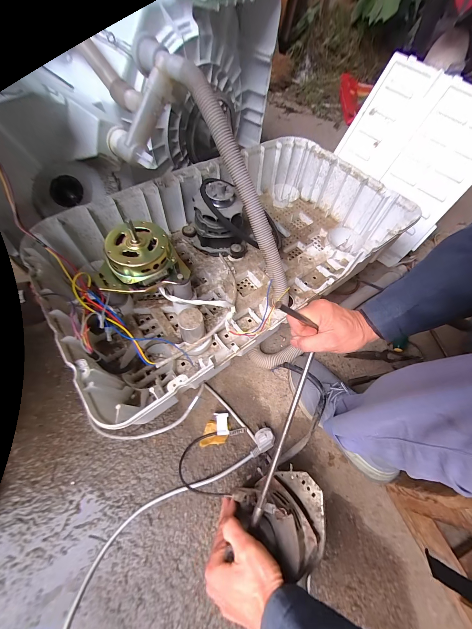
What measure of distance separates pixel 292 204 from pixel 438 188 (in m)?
0.382

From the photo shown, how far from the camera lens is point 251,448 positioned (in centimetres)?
48.3

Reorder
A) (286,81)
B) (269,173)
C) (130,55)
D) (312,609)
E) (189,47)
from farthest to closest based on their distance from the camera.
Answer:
(286,81)
(269,173)
(189,47)
(130,55)
(312,609)

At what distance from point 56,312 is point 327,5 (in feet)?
6.401

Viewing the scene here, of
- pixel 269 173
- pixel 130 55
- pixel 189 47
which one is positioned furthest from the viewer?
pixel 269 173

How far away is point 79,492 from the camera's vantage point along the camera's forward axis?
42.7 centimetres

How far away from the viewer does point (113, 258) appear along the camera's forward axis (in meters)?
0.392

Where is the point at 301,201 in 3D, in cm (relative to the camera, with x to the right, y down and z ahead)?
(19.8, -34.5, 71.7)

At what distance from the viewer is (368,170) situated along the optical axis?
683 millimetres

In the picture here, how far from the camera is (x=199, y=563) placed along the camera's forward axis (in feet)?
1.298

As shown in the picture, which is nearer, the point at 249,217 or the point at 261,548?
the point at 261,548

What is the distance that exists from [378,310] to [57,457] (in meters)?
0.616

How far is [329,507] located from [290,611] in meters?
0.239

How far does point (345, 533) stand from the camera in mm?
428

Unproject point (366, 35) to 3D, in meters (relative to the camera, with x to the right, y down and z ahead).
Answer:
(0.635, -1.356, 1.145)

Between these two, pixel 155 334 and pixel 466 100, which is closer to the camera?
pixel 155 334

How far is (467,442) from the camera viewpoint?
177 millimetres

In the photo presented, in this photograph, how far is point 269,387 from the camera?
1.784ft

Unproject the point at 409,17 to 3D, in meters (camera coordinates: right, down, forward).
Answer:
(0.825, -1.412, 1.122)

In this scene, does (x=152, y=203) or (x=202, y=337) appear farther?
(x=152, y=203)

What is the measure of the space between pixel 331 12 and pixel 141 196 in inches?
64.13

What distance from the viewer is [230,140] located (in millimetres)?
588

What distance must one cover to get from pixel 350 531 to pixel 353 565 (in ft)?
0.149
